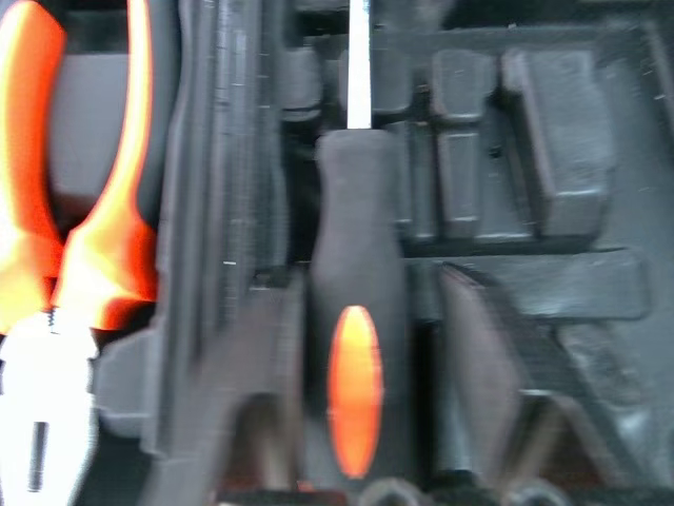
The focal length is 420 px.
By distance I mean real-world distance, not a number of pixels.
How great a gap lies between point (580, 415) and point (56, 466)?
0.102 m

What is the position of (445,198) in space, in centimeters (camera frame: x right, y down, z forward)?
(2.7, -1.4, 10.4)

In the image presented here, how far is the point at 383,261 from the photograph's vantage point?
0.086 m

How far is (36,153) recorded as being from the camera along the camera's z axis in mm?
109

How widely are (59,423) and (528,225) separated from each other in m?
0.119

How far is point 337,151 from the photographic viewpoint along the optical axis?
88mm

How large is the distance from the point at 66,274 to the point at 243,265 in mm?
41

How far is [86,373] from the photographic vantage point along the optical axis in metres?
0.092

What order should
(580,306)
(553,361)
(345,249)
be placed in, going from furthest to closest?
1. (580,306)
2. (345,249)
3. (553,361)

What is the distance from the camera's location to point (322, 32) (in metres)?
0.124

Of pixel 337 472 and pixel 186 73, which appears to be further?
pixel 186 73

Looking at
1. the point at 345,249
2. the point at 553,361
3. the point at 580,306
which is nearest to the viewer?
the point at 553,361

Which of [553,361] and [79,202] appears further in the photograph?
[79,202]

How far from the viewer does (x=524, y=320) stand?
72 mm

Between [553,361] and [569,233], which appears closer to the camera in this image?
[553,361]

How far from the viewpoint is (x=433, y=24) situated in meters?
0.124

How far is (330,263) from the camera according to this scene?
0.276 ft

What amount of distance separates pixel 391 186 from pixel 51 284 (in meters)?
0.083

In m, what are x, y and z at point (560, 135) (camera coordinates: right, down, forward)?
(0.055, -0.030, 0.102)

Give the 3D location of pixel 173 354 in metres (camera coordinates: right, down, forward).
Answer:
(-0.035, 0.021, 0.089)

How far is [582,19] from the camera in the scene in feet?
0.405

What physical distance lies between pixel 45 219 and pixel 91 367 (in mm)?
41

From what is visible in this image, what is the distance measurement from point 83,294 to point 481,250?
9.6cm
